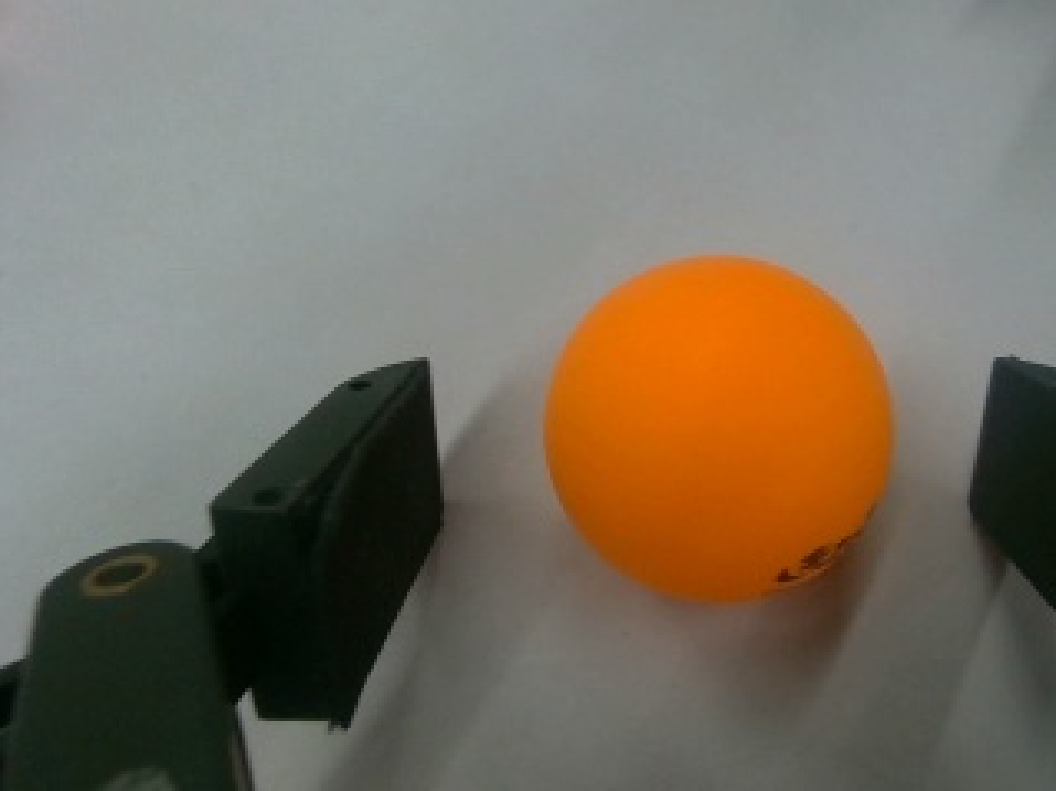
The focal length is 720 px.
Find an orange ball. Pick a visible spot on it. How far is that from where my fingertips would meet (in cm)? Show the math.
Where the fingertips would meet: pixel (696, 406), depth ≈ 11.2 cm
Orange ball: pixel (720, 431), depth ≈ 6.8 cm
Forward = object depth - fingertip depth = 6.8 - 11.2 = -4.4 cm
Right of the fingertips ≈ -0.2 cm
Down from the fingertips ≈ 0.2 cm
Straight-line distance = √(forward² + right² + down²) = √((-4.4)² + (-0.2)² + 0.2²) = 4.4 cm
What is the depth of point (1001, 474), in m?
0.085
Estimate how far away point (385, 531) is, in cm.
7.4
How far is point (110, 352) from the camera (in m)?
0.115
